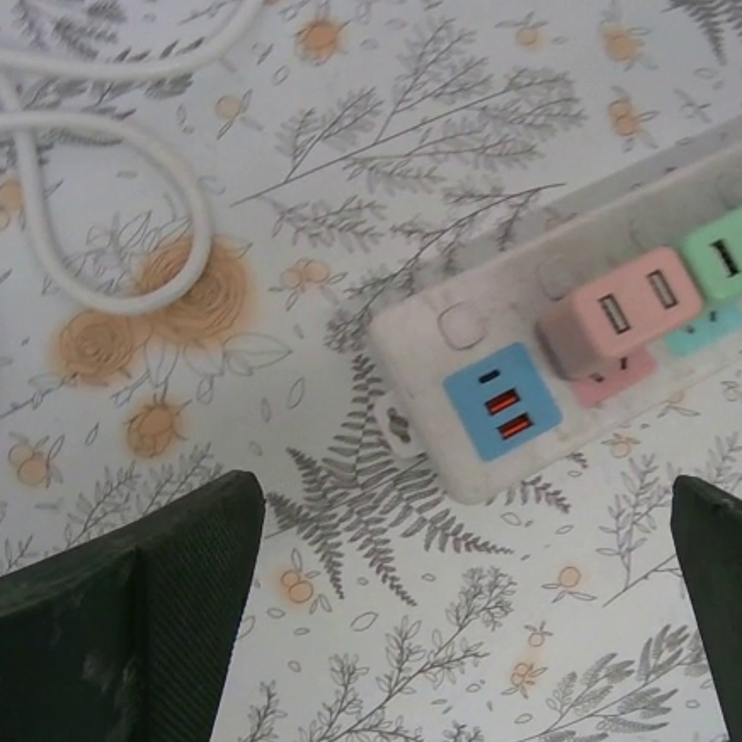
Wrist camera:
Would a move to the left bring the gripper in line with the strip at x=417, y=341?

Yep.

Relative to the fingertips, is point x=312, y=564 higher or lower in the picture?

Lower.

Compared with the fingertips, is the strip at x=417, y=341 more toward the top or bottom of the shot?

Top.

